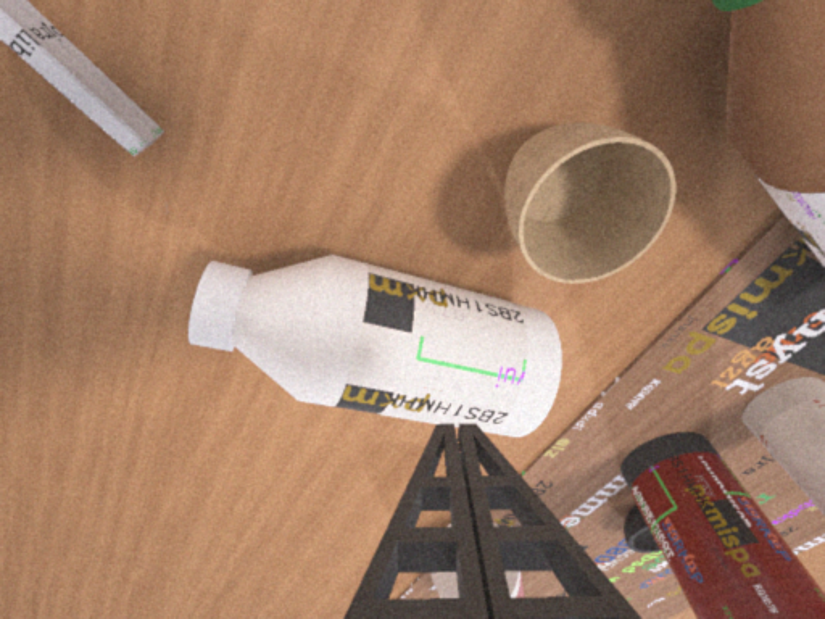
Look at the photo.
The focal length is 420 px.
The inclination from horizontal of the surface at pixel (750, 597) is 90°.
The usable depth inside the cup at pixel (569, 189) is 35 mm.
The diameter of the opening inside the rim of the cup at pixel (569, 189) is 45 mm.
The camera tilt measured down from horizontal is 53°.
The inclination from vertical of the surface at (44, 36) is 1°.
